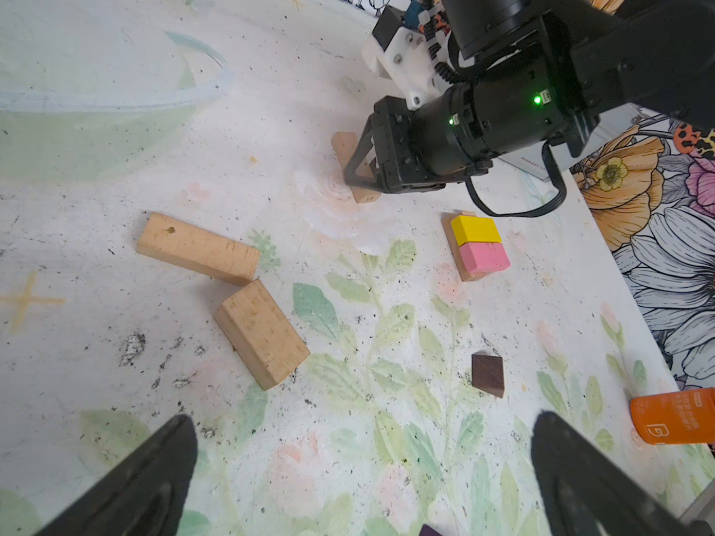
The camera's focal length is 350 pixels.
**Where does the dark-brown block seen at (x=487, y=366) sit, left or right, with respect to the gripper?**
right

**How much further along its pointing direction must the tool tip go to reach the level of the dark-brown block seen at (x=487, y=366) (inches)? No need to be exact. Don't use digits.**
seven inches

